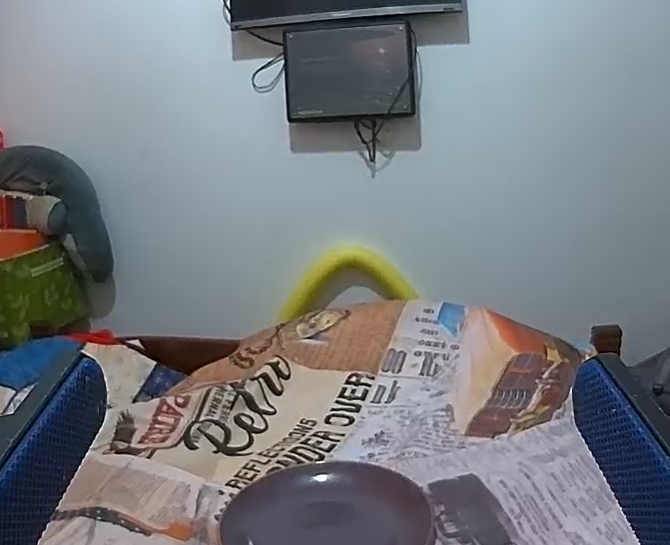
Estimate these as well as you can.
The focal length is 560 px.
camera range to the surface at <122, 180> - 187.9 centimetres.
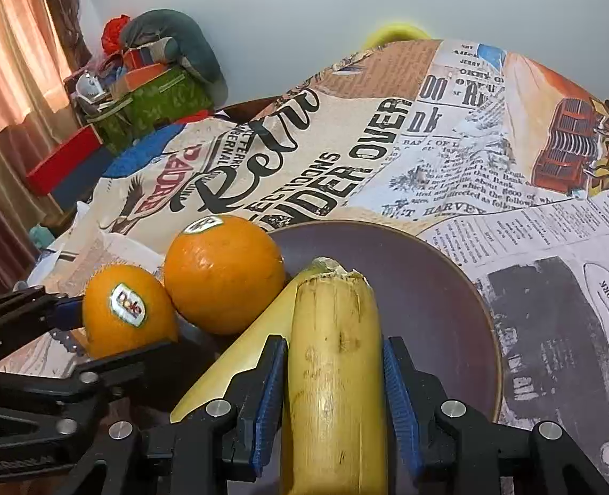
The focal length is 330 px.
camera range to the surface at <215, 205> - 31.0 centimetres.
